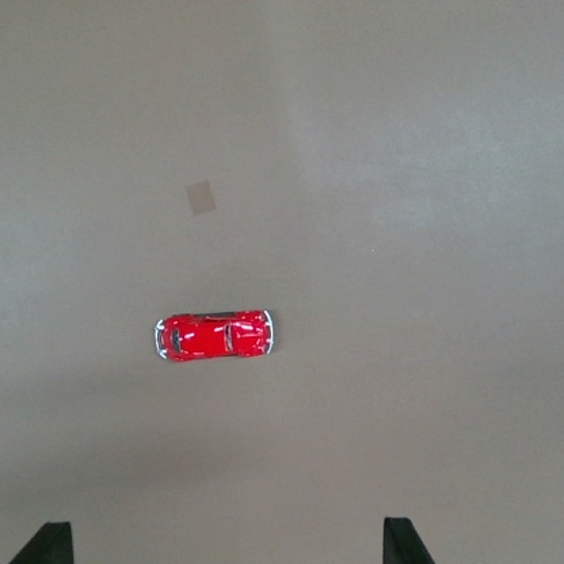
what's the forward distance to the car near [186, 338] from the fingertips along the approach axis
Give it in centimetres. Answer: 35.4 cm
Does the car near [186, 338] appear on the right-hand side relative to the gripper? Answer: no
